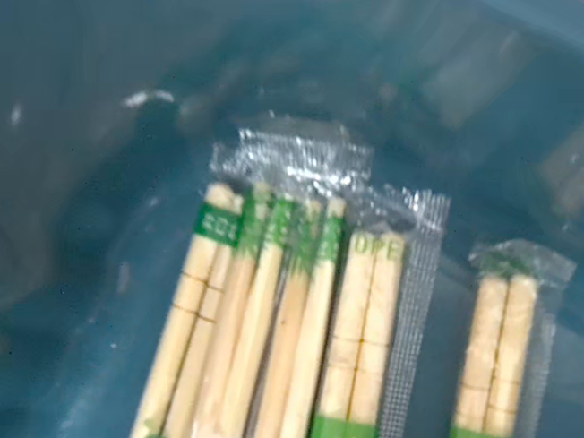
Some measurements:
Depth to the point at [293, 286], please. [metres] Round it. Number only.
0.12

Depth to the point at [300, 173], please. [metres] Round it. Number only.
0.13

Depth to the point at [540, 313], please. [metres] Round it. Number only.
0.11

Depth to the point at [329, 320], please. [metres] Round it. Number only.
0.12

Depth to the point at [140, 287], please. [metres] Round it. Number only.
0.13

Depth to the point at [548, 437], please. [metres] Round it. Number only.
0.11

